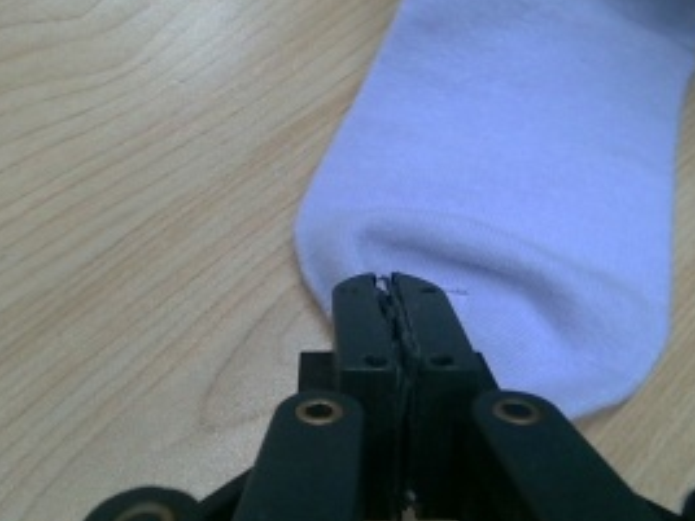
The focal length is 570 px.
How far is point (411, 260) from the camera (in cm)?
10.4
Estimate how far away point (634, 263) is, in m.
0.126
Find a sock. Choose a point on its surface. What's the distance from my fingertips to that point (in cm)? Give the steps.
Where the fingertips would meet: pixel (372, 328), depth ≈ 11.4 cm
Sock: pixel (494, 180), depth ≈ 12.1 cm
Forward = object depth − fingertip depth = 12.1 − 11.4 = 0.7 cm
Right of the fingertips ≈ 2.7 cm
Down from the fingertips ≈ -3.1 cm
Total distance = √(forward² + right² + down²) = √(0.7² + 2.7² + (-3.1)²) = 4.2 cm
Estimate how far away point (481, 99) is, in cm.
14.0
